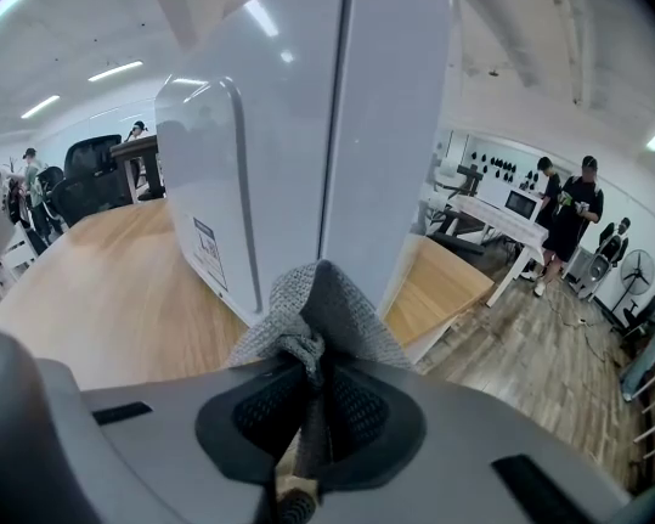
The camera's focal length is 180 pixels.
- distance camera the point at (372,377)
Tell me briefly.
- Its depth is about 6.9 cm.
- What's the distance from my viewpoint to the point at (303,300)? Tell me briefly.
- 8.6 cm from the camera.
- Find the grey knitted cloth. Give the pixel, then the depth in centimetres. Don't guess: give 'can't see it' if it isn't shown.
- (320,313), 9.2 cm
